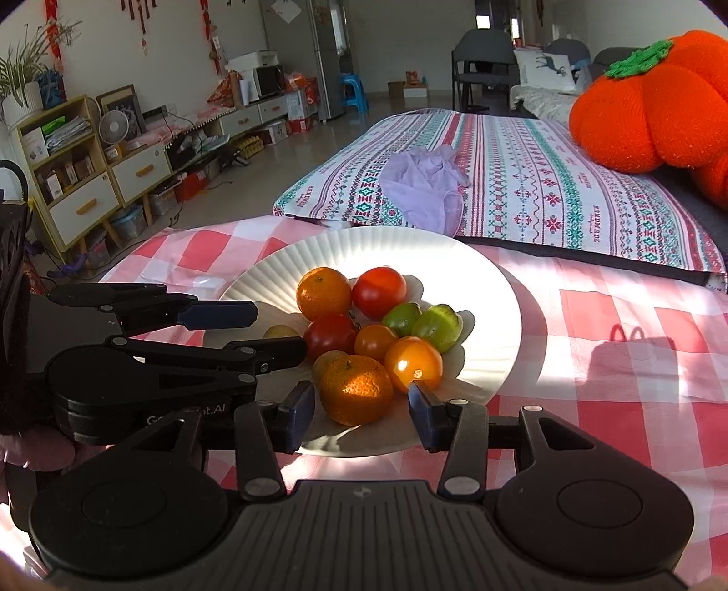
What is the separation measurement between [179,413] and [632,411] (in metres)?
0.253

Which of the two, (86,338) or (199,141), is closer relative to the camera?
(86,338)

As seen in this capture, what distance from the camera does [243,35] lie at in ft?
6.775

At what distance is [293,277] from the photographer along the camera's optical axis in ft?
0.916

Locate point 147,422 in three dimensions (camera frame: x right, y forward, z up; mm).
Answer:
(-73, 95, -39)

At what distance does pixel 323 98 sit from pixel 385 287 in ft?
10.553

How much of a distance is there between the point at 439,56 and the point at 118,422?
488.7 centimetres

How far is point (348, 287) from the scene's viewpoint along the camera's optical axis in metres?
0.241

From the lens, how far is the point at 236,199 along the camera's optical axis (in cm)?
155.5

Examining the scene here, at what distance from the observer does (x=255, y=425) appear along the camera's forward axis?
0.080 metres

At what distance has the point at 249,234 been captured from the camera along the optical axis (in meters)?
0.367

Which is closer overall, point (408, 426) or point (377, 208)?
point (408, 426)

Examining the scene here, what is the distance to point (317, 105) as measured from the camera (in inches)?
107.83

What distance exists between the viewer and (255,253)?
1.143 ft

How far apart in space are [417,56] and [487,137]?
440.0cm

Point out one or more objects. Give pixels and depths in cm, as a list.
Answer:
- patterned cushion (546, 181): 30.0 cm
- white ribbed plate (491, 290): 22.1 cm
- checked cloth (615, 354): 20.3 cm

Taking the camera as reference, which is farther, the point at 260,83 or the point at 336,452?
the point at 260,83

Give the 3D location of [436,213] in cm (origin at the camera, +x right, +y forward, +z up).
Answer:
(6.9, 30.1, 9.0)
